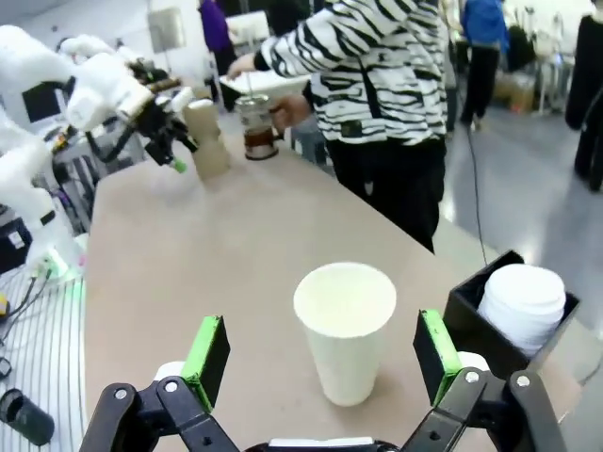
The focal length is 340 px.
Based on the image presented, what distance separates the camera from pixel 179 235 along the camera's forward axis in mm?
693

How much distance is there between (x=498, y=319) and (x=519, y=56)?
177.65 inches

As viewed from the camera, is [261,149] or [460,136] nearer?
[261,149]

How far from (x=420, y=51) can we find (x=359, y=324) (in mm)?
587

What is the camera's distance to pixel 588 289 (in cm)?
138.6

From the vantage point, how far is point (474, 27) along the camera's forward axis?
261.5cm

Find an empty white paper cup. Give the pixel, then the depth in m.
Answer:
[346,325], 0.281 m

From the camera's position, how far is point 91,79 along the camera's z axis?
22.83 inches

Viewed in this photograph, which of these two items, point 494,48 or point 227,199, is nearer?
point 227,199

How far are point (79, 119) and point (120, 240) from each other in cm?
29.3

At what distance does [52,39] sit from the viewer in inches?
167.16

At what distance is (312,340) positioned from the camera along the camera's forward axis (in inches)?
11.34

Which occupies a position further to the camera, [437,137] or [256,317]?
[437,137]

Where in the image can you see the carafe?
(255,127)

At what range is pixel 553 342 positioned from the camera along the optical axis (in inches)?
10.60

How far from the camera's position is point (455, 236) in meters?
1.93

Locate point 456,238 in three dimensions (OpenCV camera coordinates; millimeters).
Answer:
(929, 32, 1920)

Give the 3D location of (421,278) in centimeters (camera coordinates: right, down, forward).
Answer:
(18.9, 7.1, 51.6)

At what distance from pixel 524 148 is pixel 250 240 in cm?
332.4
